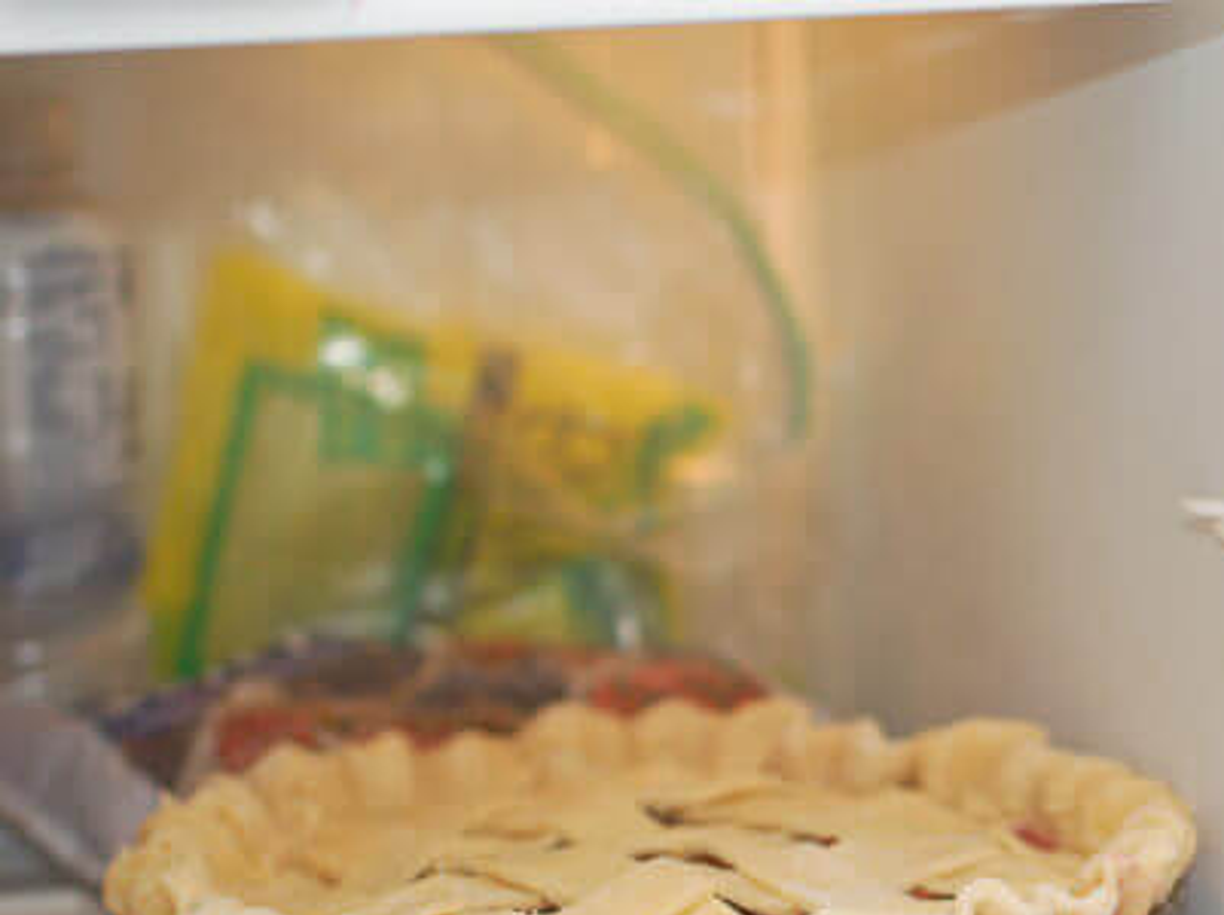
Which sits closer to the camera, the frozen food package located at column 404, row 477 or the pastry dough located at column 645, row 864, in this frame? pastry dough
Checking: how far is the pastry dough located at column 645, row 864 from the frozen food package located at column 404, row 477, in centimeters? 40.1
